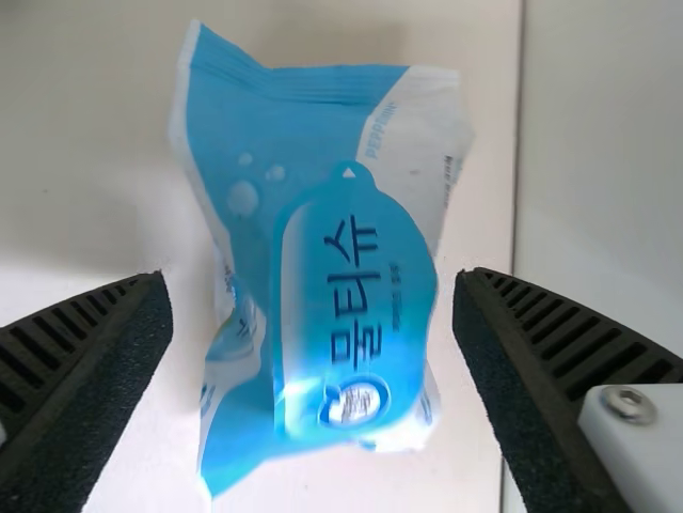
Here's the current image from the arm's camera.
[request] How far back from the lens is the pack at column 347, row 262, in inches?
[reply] 3.8 in
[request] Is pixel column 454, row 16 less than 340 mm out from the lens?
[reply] Yes
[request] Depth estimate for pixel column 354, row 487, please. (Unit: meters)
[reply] 0.197 m
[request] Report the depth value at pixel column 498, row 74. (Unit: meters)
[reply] 0.174 m
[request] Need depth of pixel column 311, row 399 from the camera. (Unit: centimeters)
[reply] 10.0 cm
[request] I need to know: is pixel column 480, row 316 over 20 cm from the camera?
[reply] No
